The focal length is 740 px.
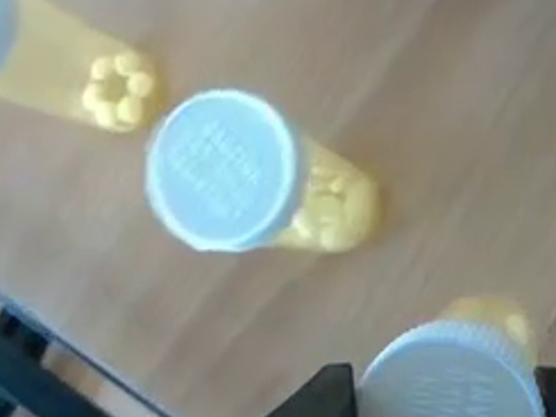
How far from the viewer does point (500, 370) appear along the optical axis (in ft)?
0.290

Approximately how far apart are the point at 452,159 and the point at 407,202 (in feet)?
0.049

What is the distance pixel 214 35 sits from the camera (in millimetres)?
201

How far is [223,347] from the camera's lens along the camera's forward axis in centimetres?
19.3

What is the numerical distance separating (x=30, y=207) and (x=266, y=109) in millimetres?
119

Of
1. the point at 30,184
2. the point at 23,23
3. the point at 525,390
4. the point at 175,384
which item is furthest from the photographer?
the point at 30,184

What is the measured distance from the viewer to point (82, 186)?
0.706 ft

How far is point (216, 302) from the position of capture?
0.641 ft

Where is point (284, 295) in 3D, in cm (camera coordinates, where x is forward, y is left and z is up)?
(18.7, -0.2, -2.2)

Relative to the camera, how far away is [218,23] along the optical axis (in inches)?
7.89

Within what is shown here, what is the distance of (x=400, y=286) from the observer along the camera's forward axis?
0.572ft

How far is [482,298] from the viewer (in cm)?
16.4

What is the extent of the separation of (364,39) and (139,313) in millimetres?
94

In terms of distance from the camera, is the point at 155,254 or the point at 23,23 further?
the point at 155,254

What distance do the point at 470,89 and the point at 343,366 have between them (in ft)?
0.306

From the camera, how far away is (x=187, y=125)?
131 mm

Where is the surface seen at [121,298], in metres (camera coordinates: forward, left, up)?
(0.208, 0.042, -0.025)

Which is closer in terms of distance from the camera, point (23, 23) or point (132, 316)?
point (23, 23)

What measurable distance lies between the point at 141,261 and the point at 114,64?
0.169 ft

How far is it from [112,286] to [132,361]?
0.021 metres

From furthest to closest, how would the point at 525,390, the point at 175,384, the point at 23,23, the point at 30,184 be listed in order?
the point at 30,184 > the point at 175,384 > the point at 23,23 > the point at 525,390

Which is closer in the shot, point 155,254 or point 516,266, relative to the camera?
point 516,266

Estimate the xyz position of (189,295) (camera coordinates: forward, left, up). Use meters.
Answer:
(0.199, 0.023, -0.024)
